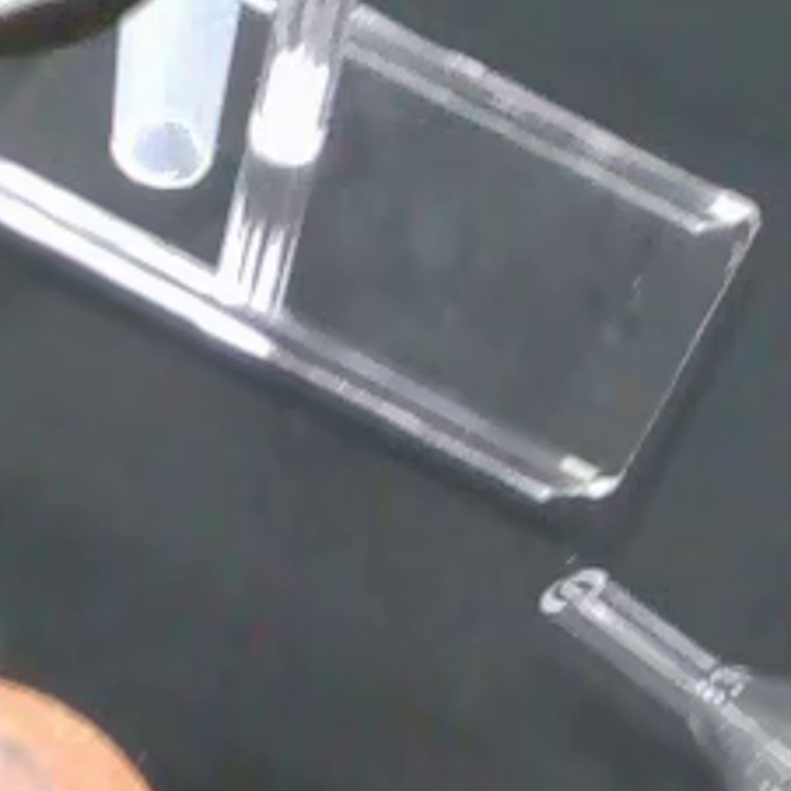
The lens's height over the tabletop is 33.2 cm.
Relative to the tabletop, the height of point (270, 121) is 1.6 cm.
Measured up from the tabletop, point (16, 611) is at 0.0 cm.
